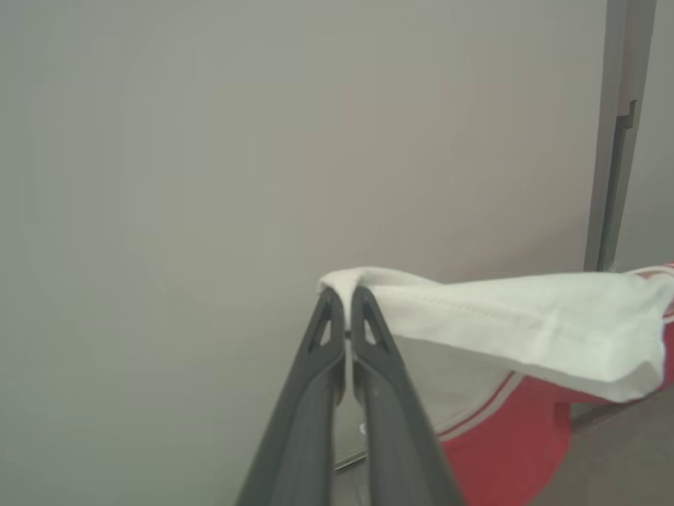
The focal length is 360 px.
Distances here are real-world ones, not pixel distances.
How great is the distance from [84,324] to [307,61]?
0.955 feet

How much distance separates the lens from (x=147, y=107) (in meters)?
0.269

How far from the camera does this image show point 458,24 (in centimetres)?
30.6

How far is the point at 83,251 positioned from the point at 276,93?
19.8 cm

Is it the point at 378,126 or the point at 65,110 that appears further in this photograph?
the point at 378,126

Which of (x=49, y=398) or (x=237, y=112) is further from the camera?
(x=49, y=398)

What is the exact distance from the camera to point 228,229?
323 mm

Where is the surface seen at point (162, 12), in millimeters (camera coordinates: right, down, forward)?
(-116, -161, 250)

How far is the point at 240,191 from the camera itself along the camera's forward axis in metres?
0.310

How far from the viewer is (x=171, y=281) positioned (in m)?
0.328

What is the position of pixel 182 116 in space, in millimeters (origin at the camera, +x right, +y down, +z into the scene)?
(-114, -100, 276)

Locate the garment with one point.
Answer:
(548, 335)

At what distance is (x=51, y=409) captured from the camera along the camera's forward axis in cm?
35.0

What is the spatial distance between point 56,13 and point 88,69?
3.5 cm

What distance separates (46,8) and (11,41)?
0.031 meters

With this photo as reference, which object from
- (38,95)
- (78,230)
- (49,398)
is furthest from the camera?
(49,398)

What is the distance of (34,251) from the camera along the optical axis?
0.946 feet

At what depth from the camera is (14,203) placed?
0.272 meters
